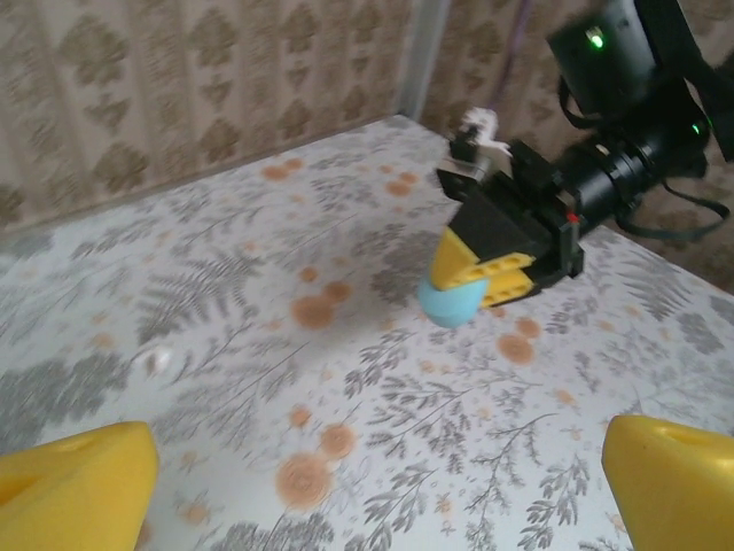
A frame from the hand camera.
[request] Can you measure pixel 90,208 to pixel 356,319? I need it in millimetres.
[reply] 360 mm
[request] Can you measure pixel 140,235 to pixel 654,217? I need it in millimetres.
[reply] 744 mm
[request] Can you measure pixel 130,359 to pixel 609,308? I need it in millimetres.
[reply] 538 mm
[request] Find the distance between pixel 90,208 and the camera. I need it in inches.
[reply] 21.3 in
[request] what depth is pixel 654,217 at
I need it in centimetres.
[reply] 70.7 cm
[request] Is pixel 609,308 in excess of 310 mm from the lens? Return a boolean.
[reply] true
